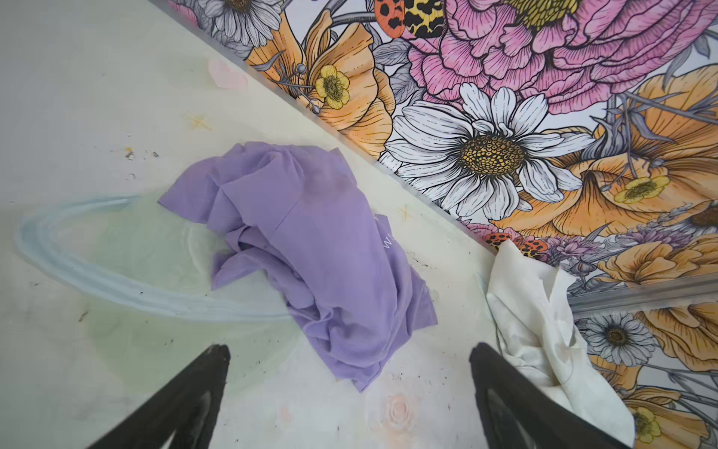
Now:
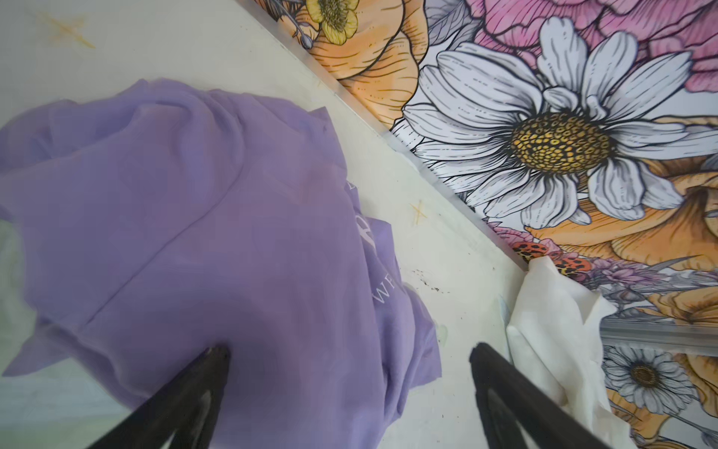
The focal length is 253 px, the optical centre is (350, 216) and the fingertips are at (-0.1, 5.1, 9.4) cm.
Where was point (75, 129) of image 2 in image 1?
[230, 168]
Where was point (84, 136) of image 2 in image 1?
[235, 171]
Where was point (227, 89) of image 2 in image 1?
[279, 143]
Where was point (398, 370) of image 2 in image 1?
[403, 292]
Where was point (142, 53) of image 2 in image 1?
[233, 129]
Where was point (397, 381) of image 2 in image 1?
[402, 304]
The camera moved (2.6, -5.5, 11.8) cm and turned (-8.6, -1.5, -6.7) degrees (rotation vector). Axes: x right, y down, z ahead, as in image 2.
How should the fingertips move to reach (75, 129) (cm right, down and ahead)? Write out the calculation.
Same point in image 1: (230, 168)
Lens distortion: small
With the camera's turn undone = (230, 168) rotated by (8.6, 1.5, 6.7) degrees = (242, 114)
Shift in x = 242 − 75 = 167 px
Pixels from centre = 242 − 350 = -108 px
Depth = (focal length × move right − pixels from centre × move ahead) ÷ shift = (253 × 2.6 − (-108) × 11.8) ÷ 167 = (657.8 − (-1274.4)) ÷ 167 = 1932.2 ÷ 167 = 11.6 cm
Right of the camera ≈ -12.7 cm
Down from the camera ≈ -3.7 cm
Offset = (right, down, depth) − fingertips = (-12.7, -3.7, 11.6) − (-0.1, 5.1, 9.4) = (-12.6, -8.8, 2.2) cm
Between the fingers? no
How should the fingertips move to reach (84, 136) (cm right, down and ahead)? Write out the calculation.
Same point in image 1: (235, 171)
Lens distortion: small
With the camera's turn undone = (235, 171) rotated by (8.6, 1.5, 6.7) degrees = (247, 118)
Shift in x = 247 − 84 = 163 px
Pixels from centre = 247 − 350 = -103 px
Depth = (focal length × move right − pixels from centre × move ahead) ÷ shift = (253 × 2.6 − (-103) × 11.8) ÷ 163 = (657.8 − (-1215.4)) ÷ 163 = 1873.2 ÷ 163 = 11.5 cm
Right of the camera ≈ -12.1 cm
Down from the camera ≈ -3.4 cm
Offset = (right, down, depth) − fingertips = (-12.1, -3.4, 11.5) − (-0.1, 5.1, 9.4) = (-12.0, -8.5, 2.1) cm
Between the fingers? no
